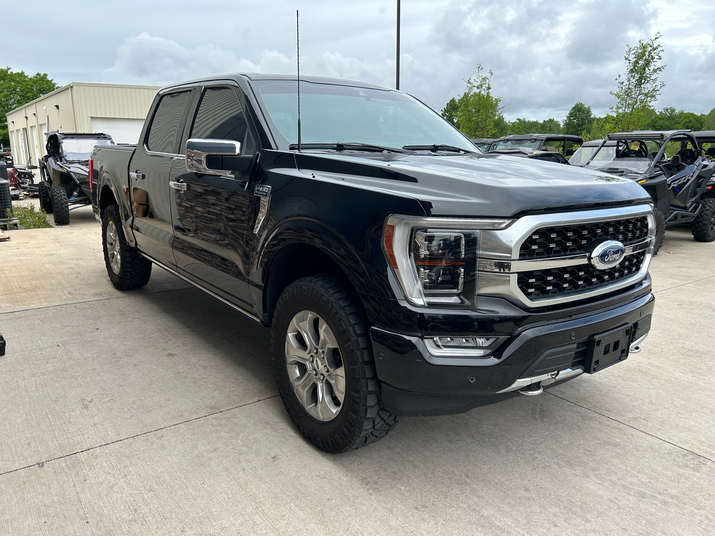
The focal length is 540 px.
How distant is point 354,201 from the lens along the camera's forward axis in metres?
2.38

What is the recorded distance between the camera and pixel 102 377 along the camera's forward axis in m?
3.58

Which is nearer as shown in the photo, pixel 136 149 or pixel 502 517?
pixel 502 517

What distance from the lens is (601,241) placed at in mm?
2441

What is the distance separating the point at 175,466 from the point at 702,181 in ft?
30.9

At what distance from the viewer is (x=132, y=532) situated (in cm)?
217

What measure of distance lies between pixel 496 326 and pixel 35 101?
1871 inches

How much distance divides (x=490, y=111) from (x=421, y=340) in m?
26.8

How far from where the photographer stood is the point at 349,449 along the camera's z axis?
2578 mm

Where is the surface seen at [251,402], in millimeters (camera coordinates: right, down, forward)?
(-642, 813, 3275)

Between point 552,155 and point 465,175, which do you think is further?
point 552,155

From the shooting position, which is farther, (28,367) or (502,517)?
(28,367)

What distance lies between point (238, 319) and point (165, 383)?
4.62 feet

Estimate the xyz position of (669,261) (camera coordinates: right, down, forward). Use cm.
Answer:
(451, -9, 784)

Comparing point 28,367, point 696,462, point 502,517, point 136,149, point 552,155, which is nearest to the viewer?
point 502,517

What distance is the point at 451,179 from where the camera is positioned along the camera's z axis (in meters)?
2.34

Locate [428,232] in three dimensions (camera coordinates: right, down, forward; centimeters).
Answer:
(29, -14, 217)

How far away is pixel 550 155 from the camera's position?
13.3 m

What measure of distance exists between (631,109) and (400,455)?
2108 centimetres

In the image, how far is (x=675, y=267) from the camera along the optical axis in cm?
745

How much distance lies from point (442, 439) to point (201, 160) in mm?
2074

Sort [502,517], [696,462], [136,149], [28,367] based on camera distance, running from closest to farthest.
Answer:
1. [502,517]
2. [696,462]
3. [28,367]
4. [136,149]

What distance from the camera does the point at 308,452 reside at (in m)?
2.75
